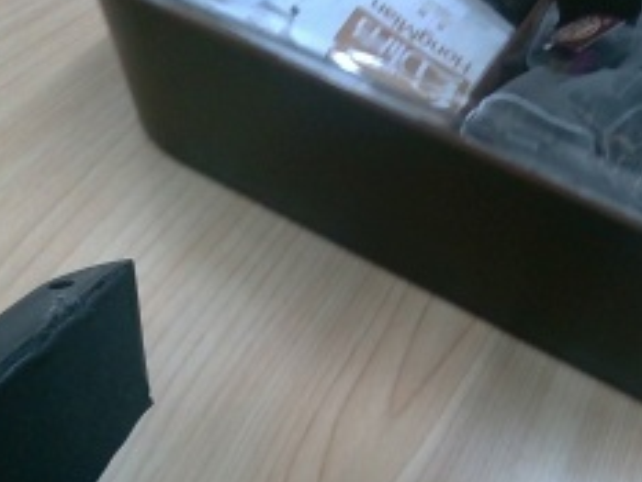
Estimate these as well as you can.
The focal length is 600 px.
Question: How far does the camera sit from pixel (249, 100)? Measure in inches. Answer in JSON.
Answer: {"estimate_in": 6.4}

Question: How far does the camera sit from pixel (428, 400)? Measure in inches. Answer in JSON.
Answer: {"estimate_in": 6.3}

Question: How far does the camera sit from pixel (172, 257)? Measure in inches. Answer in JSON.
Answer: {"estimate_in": 7.4}

